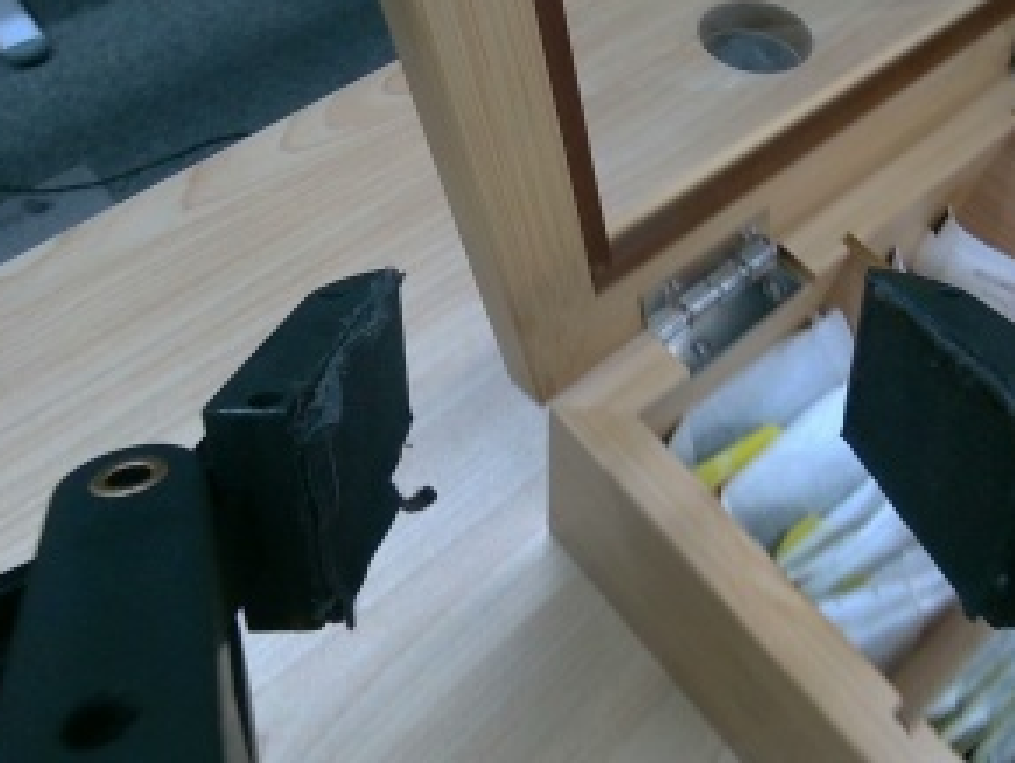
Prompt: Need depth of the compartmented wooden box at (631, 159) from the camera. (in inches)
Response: 11.3 inches

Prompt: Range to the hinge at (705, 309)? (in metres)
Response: 0.162 metres

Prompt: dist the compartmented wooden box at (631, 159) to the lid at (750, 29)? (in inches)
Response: 3.9 inches

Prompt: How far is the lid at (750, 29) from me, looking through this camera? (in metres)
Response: 0.331 metres

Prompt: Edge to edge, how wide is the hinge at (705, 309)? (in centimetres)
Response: 1.8 centimetres

